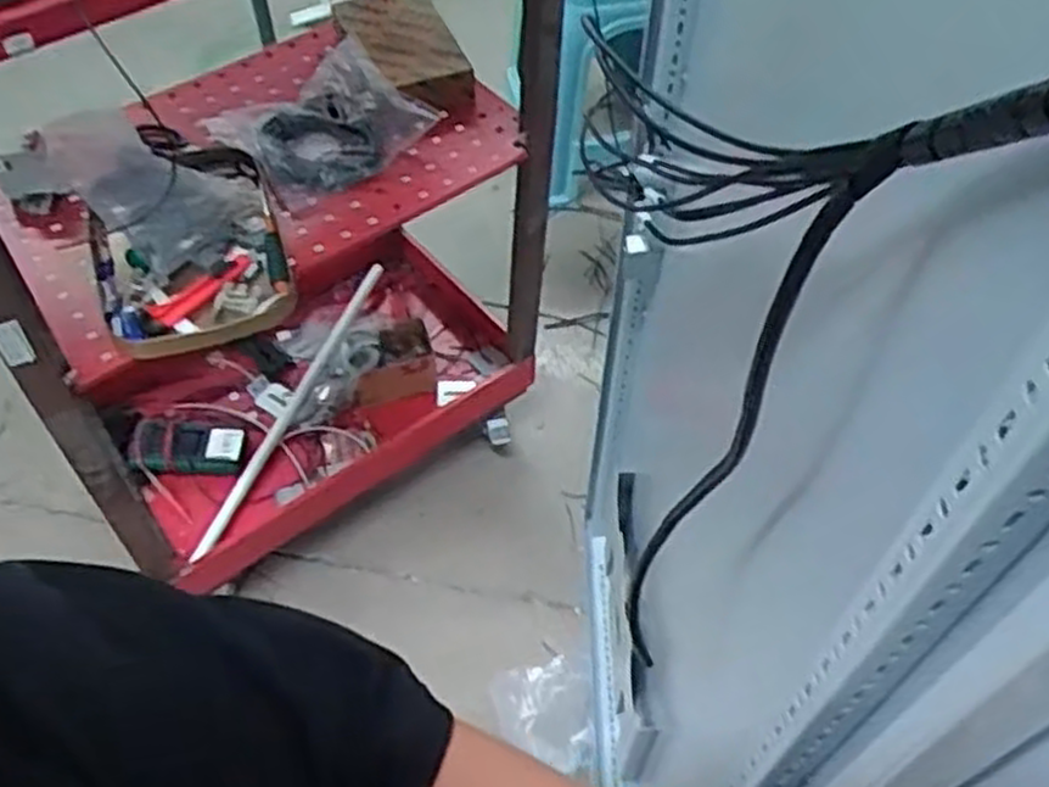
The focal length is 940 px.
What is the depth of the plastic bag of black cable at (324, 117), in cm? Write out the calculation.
Edges: (280, 207), (441, 112)
True span: about 23.7 cm
Span in pixels = sqrt((441 - 280)^2 + (207 - 112)^2) = 187 px
Depth = focal length * true span / span in pixels = 940 * 23.7 / 187 = 119.1 cm
